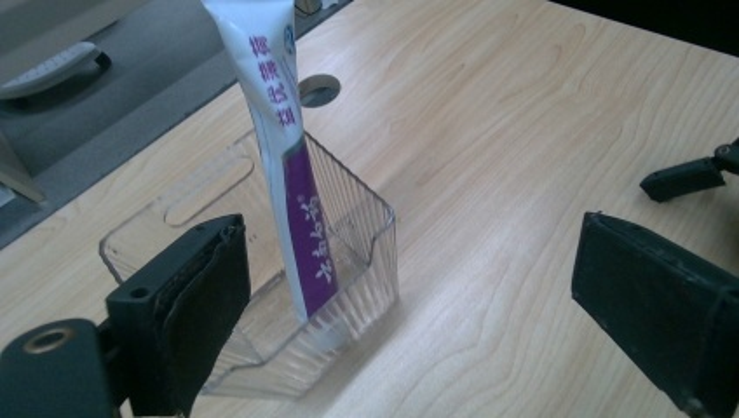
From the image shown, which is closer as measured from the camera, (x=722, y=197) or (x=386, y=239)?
(x=386, y=239)

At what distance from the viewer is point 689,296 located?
6.3 centimetres

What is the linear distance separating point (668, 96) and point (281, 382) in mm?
369

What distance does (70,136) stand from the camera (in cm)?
131.8

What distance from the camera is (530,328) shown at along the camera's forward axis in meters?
0.23

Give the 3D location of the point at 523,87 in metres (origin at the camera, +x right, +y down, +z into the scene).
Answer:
(0.141, -0.111, 0.345)

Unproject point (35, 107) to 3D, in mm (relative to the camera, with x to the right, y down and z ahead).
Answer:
(-1280, -392, 1438)

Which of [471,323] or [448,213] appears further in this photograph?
[448,213]

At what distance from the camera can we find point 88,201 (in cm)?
34.6

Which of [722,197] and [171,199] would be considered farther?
[722,197]

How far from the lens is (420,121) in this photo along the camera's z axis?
340mm

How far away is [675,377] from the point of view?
67 mm

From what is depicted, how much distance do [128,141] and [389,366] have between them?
135.7cm

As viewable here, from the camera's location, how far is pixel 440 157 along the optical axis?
0.32 m

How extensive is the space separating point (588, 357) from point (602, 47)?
0.29 meters

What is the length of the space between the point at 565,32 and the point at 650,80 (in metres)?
0.10

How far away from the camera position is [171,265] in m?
0.07

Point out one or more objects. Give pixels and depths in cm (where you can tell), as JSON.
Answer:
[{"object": "box", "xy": [366, 253]}, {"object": "tube", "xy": [291, 164], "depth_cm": 17.6}]
